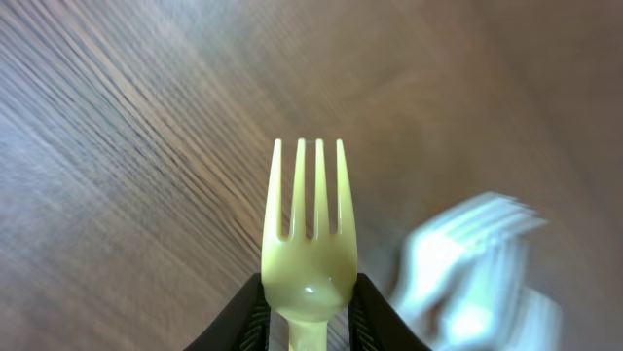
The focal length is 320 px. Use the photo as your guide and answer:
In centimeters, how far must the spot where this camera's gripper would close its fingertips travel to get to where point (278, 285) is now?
1.1

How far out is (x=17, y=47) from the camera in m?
0.11

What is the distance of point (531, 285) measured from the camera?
0.547ft

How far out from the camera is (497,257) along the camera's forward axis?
0.16 m

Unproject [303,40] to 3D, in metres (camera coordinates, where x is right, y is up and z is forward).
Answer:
(-0.003, 0.054, 0.125)

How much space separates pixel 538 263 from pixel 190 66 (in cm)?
19.3

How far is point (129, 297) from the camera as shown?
0.455ft

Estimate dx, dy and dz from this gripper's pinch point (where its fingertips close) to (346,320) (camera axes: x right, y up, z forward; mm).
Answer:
(18, -37, 60)

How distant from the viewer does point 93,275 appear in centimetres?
13.4

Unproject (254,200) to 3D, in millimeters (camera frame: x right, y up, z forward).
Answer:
(-25, -10, 136)

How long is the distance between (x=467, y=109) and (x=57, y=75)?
166 mm

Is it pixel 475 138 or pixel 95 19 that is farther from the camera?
pixel 475 138

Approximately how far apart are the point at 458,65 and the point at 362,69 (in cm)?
4.2

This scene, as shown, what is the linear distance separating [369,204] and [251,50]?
8.2 cm

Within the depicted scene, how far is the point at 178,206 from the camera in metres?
0.13

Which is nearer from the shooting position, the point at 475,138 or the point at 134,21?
the point at 134,21

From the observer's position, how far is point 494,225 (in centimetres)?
15.5

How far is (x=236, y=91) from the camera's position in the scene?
0.12m

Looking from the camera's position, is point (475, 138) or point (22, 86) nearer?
point (22, 86)

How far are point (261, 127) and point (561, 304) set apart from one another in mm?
187

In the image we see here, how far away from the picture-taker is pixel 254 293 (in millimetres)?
77

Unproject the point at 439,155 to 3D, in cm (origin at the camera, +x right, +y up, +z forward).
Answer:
(5.8, 0.9, 14.3)

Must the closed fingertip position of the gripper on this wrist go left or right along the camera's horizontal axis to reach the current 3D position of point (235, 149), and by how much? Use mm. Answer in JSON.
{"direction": "left", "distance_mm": 31}

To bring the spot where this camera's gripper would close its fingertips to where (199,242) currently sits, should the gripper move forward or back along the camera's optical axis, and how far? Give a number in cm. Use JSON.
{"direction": "forward", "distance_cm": 4.2}

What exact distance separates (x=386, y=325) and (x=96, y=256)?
0.417 ft
